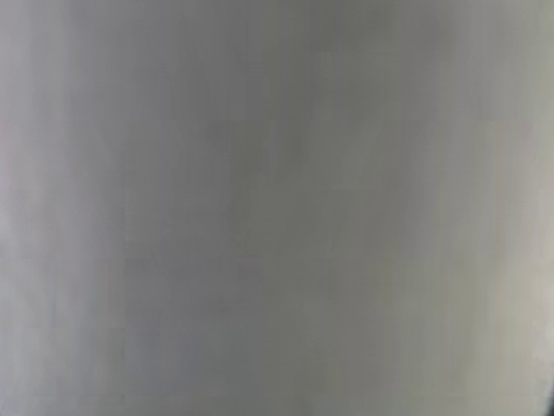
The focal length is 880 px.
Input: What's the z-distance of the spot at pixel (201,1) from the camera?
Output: 4.7cm
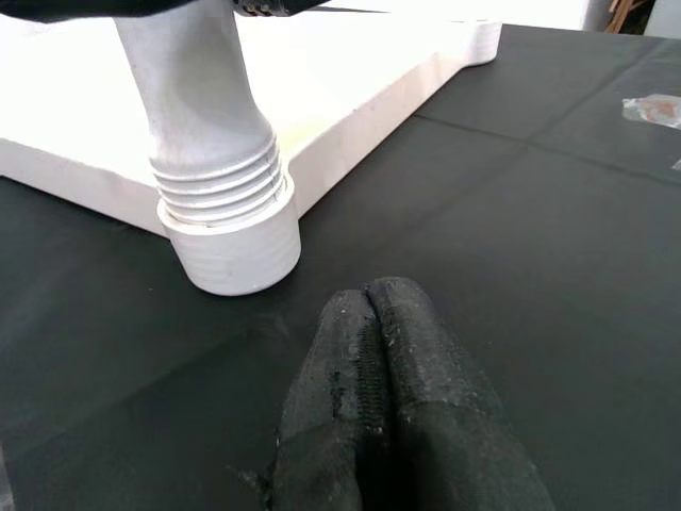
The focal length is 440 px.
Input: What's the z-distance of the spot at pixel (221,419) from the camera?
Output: 14.4cm
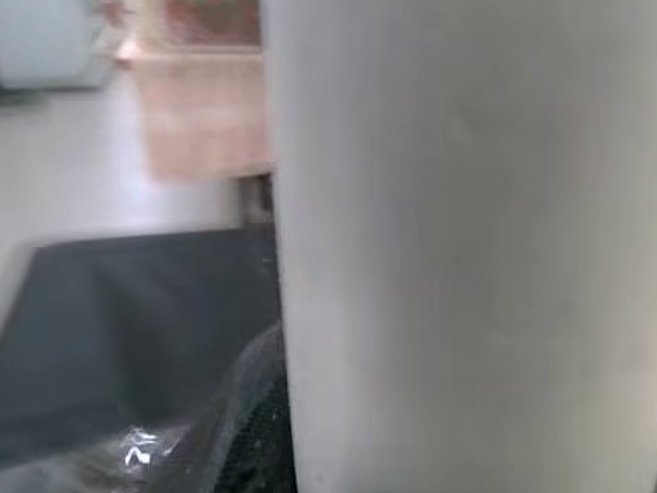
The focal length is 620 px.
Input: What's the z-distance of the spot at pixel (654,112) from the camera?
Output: 4.5cm
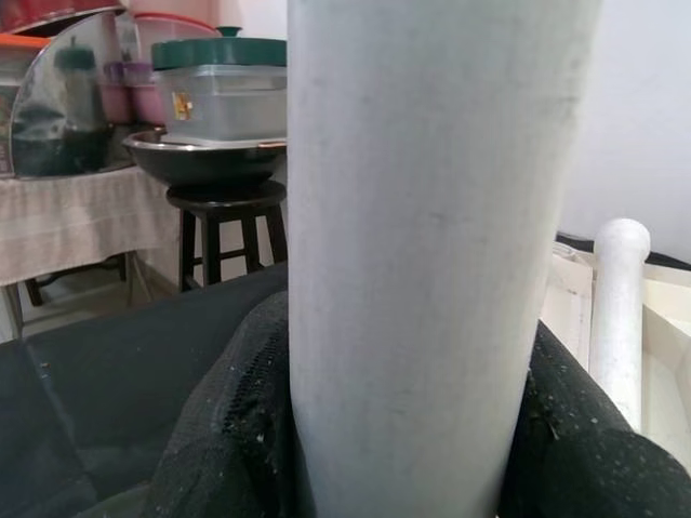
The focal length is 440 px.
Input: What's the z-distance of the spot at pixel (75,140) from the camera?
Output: 84.2cm
